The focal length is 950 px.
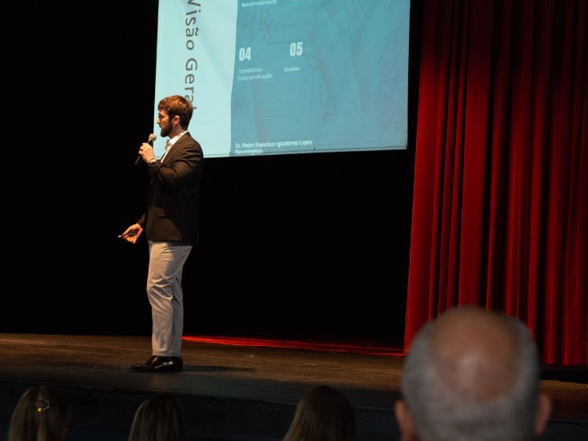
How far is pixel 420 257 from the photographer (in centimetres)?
601

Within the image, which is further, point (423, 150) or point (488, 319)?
point (423, 150)

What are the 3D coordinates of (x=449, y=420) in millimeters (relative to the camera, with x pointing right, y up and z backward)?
(177, -228, -1077)

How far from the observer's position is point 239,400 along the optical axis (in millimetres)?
3749

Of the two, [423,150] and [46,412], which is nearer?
[46,412]

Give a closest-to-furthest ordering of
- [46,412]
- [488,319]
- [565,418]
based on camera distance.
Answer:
[488,319] → [46,412] → [565,418]

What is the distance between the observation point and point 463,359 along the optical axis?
1.08m

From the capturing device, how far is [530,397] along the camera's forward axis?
1.09 meters

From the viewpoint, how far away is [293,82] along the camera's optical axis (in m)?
6.74

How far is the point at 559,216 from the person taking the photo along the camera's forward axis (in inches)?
220

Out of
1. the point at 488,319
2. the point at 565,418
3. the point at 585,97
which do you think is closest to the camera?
the point at 488,319

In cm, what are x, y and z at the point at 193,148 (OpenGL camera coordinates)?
(-50, 36, -468)

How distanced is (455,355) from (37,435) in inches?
72.9

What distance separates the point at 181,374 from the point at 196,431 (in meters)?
0.86

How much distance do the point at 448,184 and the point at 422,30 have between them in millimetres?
1155

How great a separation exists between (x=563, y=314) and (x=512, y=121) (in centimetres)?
120

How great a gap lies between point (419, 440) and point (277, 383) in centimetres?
333

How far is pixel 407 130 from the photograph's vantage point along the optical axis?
6.39 m

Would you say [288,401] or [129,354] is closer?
[288,401]

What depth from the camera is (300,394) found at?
3.97 metres

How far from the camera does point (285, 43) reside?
268 inches

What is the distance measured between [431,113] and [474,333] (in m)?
5.09

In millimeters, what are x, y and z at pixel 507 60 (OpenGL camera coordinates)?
(1282, 960, -5809)
